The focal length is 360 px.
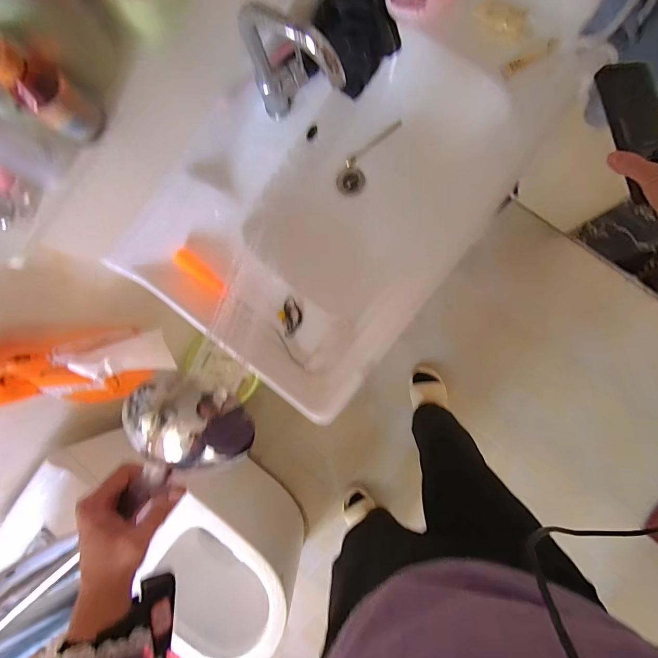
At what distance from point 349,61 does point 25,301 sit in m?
0.665

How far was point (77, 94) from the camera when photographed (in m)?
0.352

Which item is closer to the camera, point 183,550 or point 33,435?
point 33,435

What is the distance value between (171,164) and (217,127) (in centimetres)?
9.7

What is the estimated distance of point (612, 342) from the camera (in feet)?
3.404

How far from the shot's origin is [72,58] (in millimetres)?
338

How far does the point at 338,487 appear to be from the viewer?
134.8cm

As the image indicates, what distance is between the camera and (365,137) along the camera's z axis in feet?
2.485

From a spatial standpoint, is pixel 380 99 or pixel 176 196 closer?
pixel 176 196

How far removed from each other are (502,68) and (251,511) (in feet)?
3.744

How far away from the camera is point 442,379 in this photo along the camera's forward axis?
4.096ft

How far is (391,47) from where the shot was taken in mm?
659

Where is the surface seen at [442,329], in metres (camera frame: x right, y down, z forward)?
(0.394, 0.002, 1.242)

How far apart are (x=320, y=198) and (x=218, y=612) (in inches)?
48.47

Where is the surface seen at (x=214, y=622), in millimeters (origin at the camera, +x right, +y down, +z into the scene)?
(-342, 885, 1103)

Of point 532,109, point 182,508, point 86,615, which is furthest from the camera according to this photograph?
point 182,508

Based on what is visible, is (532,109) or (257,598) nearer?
(532,109)

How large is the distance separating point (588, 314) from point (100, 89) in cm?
124.7

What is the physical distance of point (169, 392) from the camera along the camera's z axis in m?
0.285

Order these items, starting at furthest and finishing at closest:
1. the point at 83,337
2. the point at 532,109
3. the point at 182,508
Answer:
the point at 182,508, the point at 83,337, the point at 532,109

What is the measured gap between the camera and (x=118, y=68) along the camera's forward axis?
0.373 m

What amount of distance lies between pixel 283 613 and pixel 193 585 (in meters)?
0.372

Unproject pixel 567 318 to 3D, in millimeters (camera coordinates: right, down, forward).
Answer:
(734, -33, 1096)
